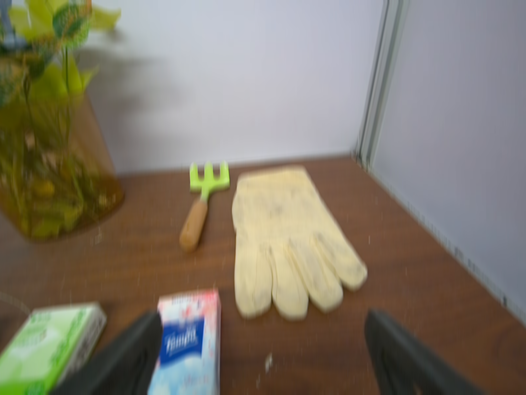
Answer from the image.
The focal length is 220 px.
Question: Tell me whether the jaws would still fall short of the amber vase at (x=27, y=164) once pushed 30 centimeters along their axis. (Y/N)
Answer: N

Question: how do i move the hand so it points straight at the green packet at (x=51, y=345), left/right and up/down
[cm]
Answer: 16.9 centimeters left, 9.1 centimeters down

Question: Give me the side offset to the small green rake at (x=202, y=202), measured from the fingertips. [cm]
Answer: 8.6 centimeters left

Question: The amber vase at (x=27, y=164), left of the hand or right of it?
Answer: Left

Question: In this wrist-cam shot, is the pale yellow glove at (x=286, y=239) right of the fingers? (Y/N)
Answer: Y

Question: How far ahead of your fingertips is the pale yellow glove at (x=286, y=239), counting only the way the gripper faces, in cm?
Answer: 16.5 centimeters

